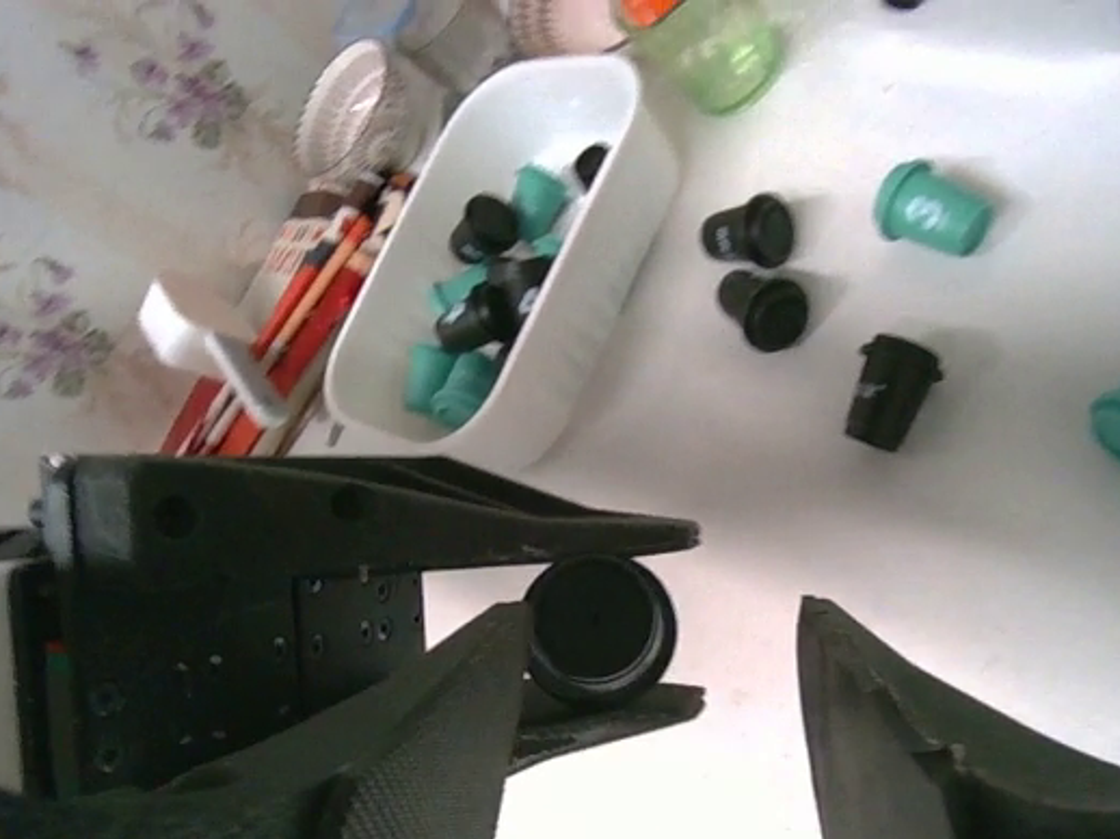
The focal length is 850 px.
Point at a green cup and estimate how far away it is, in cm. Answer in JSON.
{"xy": [922, 206], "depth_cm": 36.4}
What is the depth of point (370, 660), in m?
0.21
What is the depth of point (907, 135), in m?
0.41
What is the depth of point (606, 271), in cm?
45.6
